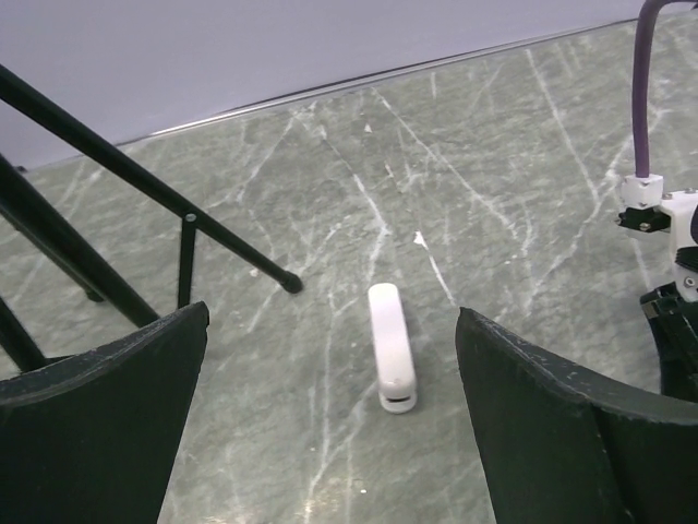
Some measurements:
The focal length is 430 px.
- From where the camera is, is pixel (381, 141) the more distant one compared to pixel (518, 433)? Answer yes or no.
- Yes
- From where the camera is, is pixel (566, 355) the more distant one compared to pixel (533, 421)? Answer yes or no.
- Yes
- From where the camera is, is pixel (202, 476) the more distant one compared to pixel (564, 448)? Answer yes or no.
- Yes
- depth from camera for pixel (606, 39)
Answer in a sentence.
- That's 62.7 centimetres.
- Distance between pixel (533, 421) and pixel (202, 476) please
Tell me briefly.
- Roughly 32.5 centimetres in a straight line.
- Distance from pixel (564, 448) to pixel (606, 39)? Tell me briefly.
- About 74.9 centimetres, straight-line.
